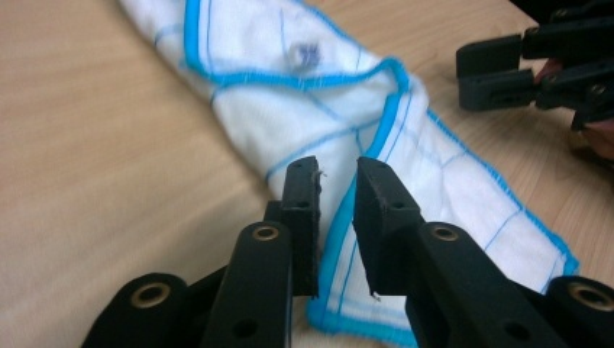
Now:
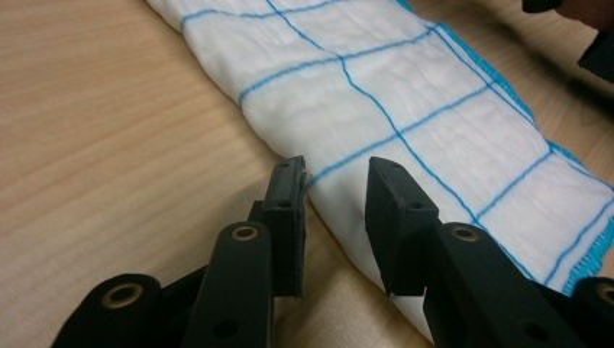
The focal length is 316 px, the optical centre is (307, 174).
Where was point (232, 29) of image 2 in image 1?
[255, 107]
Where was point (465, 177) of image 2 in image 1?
hidden
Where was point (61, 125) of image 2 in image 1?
[101, 207]
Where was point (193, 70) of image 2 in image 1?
[216, 141]
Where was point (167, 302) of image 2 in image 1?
on the gripper
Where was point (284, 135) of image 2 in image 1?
hidden
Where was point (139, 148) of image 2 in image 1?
[174, 228]
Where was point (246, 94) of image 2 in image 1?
[271, 174]
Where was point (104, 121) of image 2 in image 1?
[140, 200]
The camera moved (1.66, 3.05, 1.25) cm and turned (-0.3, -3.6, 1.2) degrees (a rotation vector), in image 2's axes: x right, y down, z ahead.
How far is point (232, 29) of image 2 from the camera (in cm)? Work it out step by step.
Same point in image 1: (255, 107)
Lens distortion: small
With the camera's turn undone = (255, 107) rotated by (0.3, 3.6, -1.2) degrees = (274, 107)
Parallax in y = 107 - 29 = 78 px
Pixels from centre = 107 - 174 = -67 px
Depth = (focal length × move down - pixels from centre × move ahead) / parallax = (316 × 3.05 - (-67) × 1.25) / 78 = (963.8 - (-83.75)) / 78 = 1047.55 / 78 = 13.4 cm
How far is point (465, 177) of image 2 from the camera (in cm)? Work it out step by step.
Same point in image 1: hidden, so can't triangulate
Estimated depth ≈ 14.2 cm
